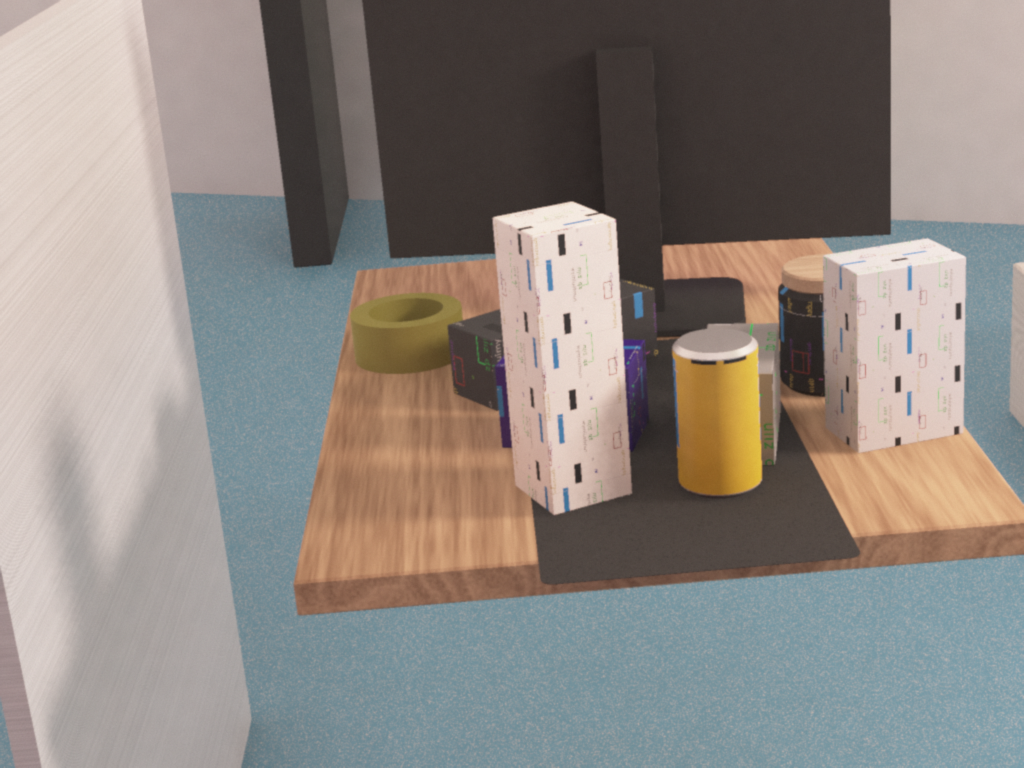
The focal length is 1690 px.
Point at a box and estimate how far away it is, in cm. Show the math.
Position in the image: (894, 344)
Opposite edges: (894, 244), (897, 445)
Size in pixels = sqrt((897 - 894)^2 + (445 - 244)^2) = 201 px
Physical size: about 16.6 cm
Depth = focal length * physical size / size in pixels = 1690 * 16.6 / 201 = 139.6 cm
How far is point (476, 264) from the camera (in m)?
2.003
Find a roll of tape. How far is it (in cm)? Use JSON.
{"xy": [404, 340], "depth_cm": 165.1}
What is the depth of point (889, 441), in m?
1.395
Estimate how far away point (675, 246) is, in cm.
200.8
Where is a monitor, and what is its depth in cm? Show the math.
Position in the image: (634, 126)
Opposite edges: (380, 169), (890, 169)
Size in pixels = 890 - 380 = 510 px
Physical size: about 52.0 cm
Depth = focal length * physical size / size in pixels = 1690 * 52.0 / 510 = 172.3 cm
